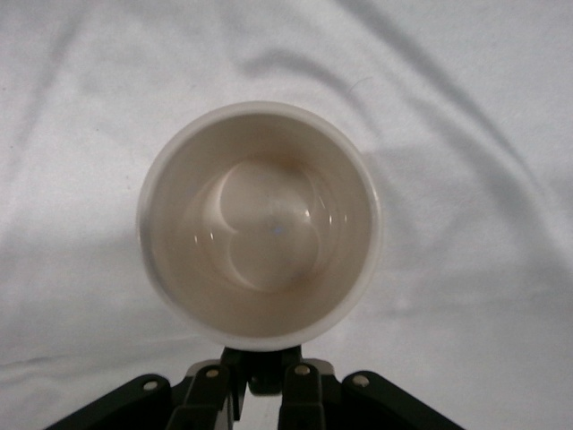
What's the camera depth reading for the mug at <260, 224> in mm? Answer: 206 mm.
Where along the depth axis is the satin-like cloth at <466, 107>, counting from the camera in mm? Answer: 252 mm.
distance from camera to point <396, 90> in mm? Answer: 255 mm.
I need to know if point <252, 288> is closer than 80 mm to the camera. Yes or no? Answer: No.
Tell me the distance from the viewpoint to point <414, 309>. Answer in mm. Answer: 269 mm.
